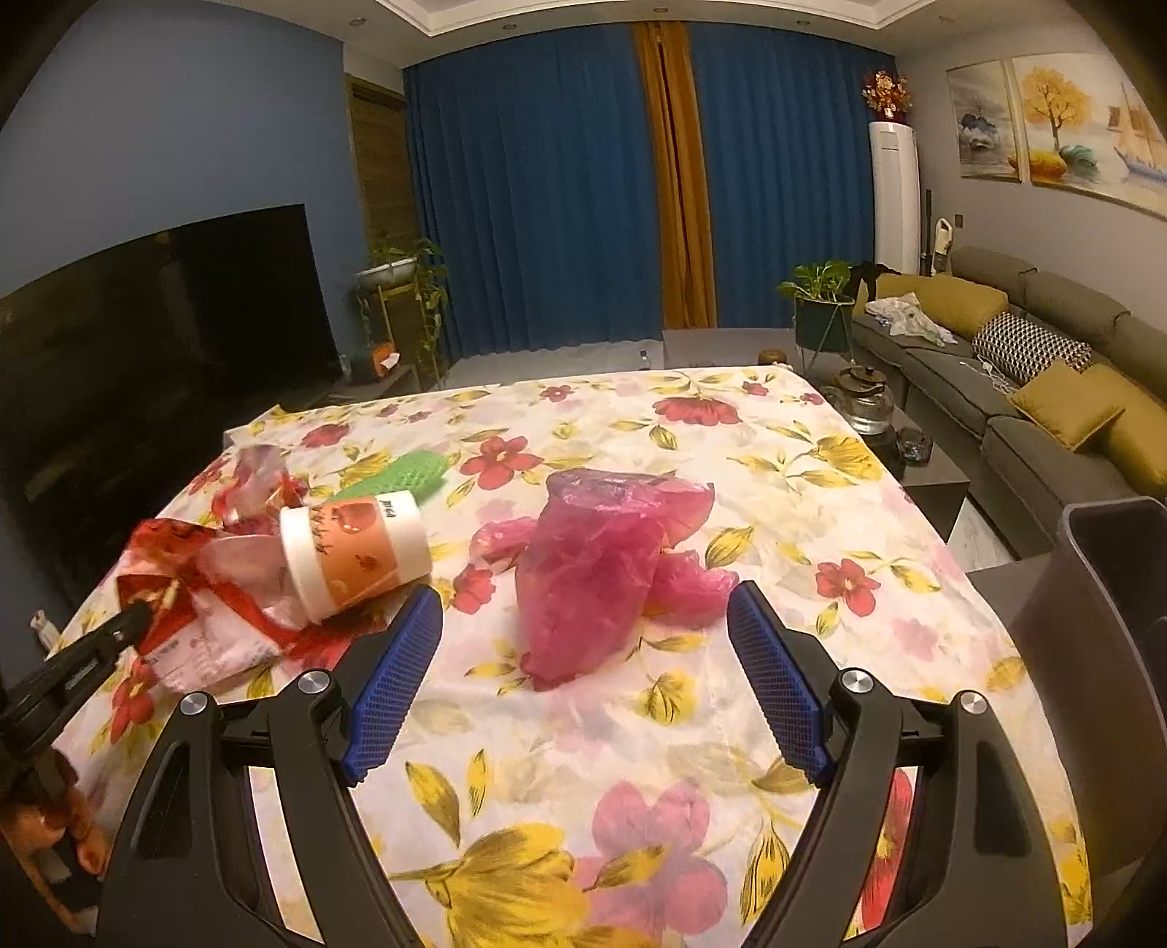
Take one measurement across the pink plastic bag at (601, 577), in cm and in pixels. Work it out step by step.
Real span ≈ 6.0 cm
Edges: (524, 550), (649, 595)
Apparent span = √((649 − 524)² + (595 − 550)²) = 133 px
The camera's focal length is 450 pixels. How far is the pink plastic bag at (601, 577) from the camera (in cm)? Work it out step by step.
Depth = focal length × real span / apparent span = 450 × 6.0 / 133 = 20.3 cm
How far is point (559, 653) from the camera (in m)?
0.187
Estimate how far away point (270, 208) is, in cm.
114.5
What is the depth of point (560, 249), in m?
2.802
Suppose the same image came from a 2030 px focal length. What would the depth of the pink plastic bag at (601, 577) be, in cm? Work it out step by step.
Depth = focal length × real span / apparent span = 2030 × 6.0 / 133 = 91.6 cm
